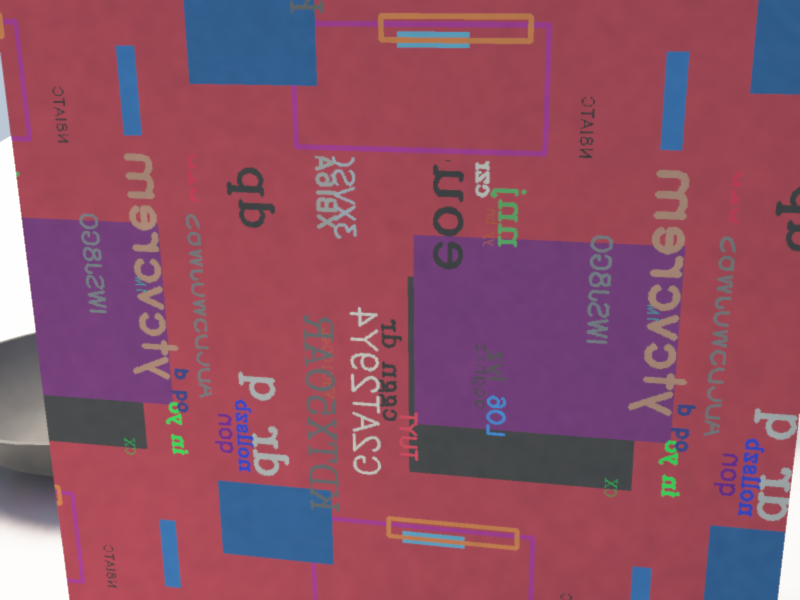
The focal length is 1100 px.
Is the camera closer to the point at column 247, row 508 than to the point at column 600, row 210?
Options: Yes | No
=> No
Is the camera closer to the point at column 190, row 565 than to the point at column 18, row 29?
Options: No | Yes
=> No
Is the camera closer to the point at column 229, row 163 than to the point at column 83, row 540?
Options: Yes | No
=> Yes
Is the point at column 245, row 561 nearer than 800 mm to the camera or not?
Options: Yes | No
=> Yes
